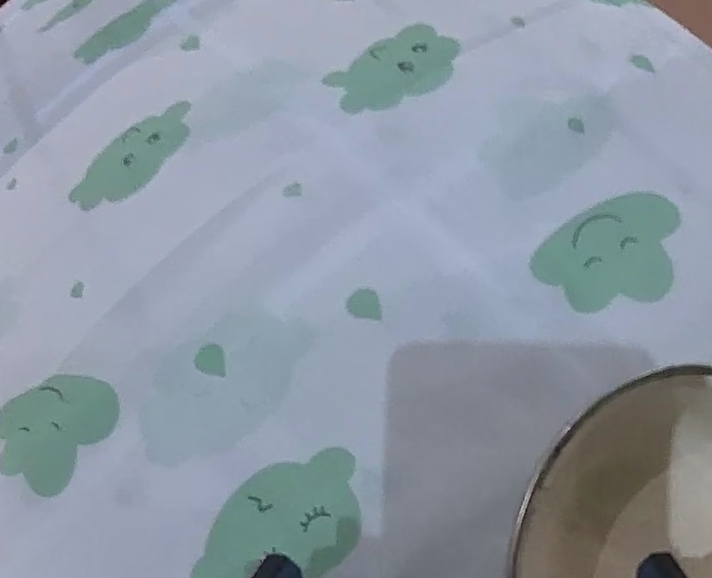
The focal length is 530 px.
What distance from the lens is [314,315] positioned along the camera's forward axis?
18.6 cm

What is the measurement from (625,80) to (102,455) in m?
0.275

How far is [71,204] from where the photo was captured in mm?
230

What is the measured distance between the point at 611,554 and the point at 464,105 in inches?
7.33

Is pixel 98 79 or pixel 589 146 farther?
pixel 98 79

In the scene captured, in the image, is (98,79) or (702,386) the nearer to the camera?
(702,386)

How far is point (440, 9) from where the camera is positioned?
0.818 feet

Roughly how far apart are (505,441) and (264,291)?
10.0cm

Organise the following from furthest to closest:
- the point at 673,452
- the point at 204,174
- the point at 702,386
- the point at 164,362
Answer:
1. the point at 204,174
2. the point at 164,362
3. the point at 673,452
4. the point at 702,386

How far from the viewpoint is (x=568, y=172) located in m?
0.198

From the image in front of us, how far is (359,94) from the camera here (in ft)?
0.745

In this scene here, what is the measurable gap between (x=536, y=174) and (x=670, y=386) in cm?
10.7

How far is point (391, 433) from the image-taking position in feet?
0.544

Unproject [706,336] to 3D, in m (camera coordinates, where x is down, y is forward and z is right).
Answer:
(0.012, 0.163, 0.127)

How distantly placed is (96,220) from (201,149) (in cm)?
5.6

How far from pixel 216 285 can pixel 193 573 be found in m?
0.103

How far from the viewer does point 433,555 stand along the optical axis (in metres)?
0.148

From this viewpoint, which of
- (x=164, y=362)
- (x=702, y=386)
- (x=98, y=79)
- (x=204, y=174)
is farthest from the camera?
(x=98, y=79)

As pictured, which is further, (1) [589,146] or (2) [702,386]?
(1) [589,146]

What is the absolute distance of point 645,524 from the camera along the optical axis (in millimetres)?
140

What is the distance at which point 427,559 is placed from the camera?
0.147 m

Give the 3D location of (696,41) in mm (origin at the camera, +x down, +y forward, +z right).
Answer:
(-154, 230, 174)

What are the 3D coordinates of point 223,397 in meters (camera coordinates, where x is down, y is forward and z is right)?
(0.036, 0.179, -0.047)
